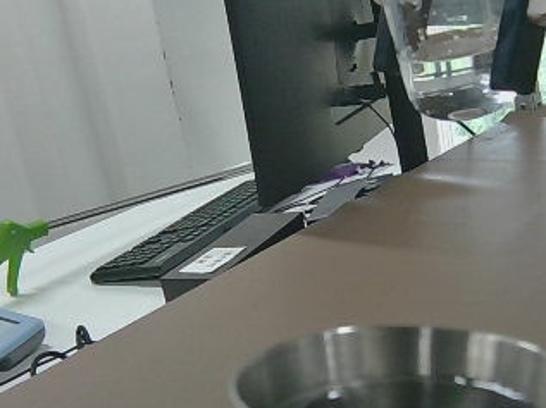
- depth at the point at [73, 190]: 261.2 centimetres.
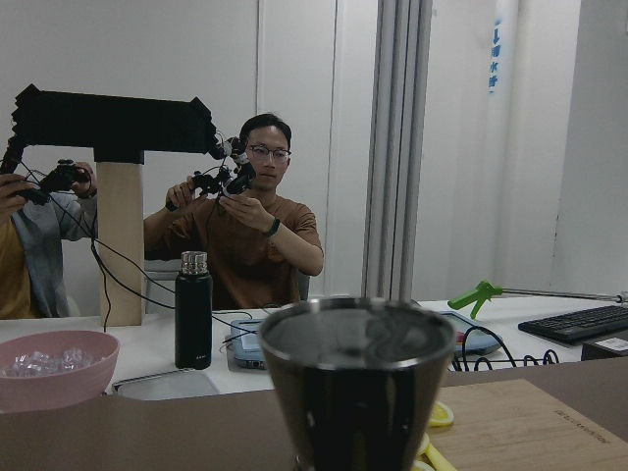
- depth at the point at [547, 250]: 229.0 centimetres.
